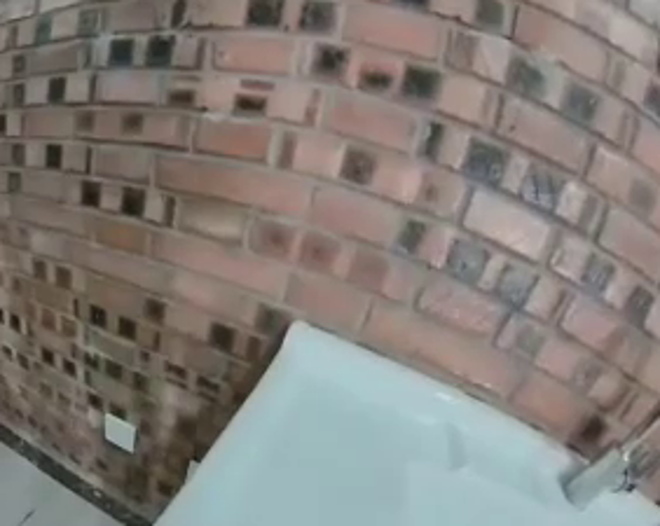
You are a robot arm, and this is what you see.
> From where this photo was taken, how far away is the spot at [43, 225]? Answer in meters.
0.587 meters
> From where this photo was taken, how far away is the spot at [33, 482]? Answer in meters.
0.670 meters
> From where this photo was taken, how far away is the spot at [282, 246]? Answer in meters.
0.536 meters
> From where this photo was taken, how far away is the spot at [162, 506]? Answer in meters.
0.696 meters
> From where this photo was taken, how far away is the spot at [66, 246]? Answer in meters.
0.590 meters
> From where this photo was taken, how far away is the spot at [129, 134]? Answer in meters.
0.533 meters
